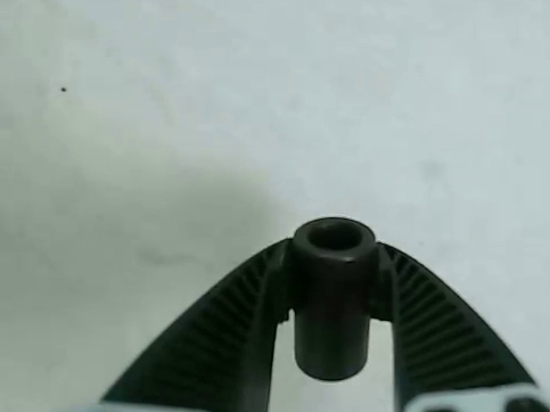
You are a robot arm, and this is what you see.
How much does the sleeve @ [331, 310] measure along its longest side?
Answer: around 40mm
Let me know whether the sleeve @ [331, 310] exceeds 51mm in width.
Answer: nope
Need depth of the sleeve @ [331, 310] from the camera.
Answer: around 116mm
